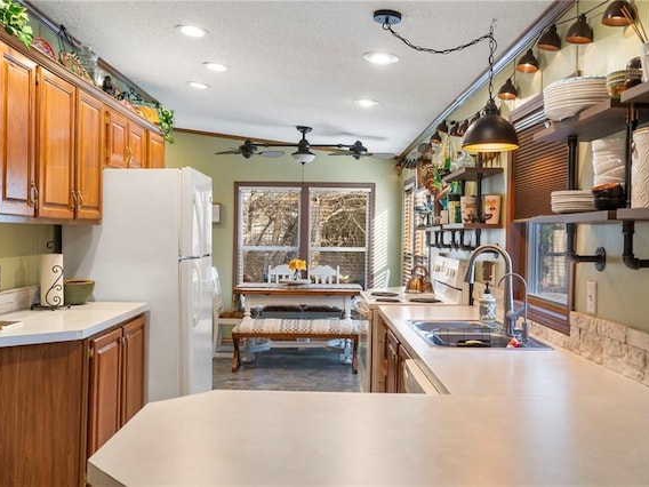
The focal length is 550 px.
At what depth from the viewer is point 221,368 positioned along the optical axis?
17.8 ft

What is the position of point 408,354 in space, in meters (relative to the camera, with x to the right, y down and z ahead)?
(0.38, 0.50, 2.45)

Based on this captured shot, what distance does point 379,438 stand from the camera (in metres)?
1.10

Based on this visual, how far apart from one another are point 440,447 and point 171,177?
2.77 metres

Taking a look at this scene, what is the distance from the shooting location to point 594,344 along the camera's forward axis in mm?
1985

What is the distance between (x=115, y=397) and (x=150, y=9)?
210 cm

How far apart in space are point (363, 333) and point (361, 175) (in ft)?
9.98

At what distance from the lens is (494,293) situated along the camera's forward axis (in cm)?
324

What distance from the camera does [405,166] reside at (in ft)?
20.0

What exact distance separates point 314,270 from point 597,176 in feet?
15.9

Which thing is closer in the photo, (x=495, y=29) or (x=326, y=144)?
(x=495, y=29)

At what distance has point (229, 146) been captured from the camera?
266 inches

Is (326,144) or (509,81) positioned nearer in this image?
(509,81)

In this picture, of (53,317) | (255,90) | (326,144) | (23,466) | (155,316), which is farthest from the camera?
(326,144)

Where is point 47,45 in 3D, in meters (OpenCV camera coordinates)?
(-1.41, -1.01, 2.77)

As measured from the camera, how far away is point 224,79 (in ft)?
13.7

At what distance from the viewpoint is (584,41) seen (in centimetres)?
206

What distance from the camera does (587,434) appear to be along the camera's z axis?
116 centimetres

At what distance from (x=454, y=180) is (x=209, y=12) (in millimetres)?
1853

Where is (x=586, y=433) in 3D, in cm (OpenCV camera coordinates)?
(56, 41, 117)

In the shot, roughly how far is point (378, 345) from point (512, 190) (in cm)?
130

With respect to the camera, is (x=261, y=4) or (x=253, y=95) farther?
(x=253, y=95)

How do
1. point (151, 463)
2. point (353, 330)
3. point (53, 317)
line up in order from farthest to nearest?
point (353, 330), point (53, 317), point (151, 463)
